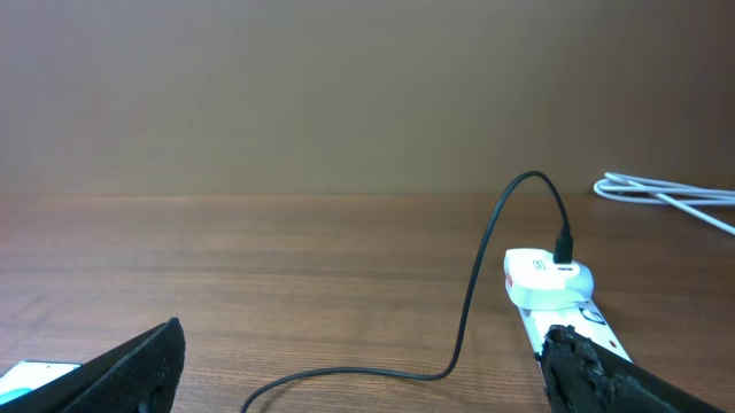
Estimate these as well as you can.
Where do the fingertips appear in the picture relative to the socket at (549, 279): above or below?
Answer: Below.
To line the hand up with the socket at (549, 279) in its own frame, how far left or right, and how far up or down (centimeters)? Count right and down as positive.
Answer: 16.1, 12.3
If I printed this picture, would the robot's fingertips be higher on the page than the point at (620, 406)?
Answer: Yes.
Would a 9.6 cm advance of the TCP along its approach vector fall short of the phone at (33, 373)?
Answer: Yes.
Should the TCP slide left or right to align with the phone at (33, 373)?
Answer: left
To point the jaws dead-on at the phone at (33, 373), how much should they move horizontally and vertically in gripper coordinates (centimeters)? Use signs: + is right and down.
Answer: -28.2, 19.0
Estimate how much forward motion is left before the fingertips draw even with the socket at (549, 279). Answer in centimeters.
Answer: 19.8
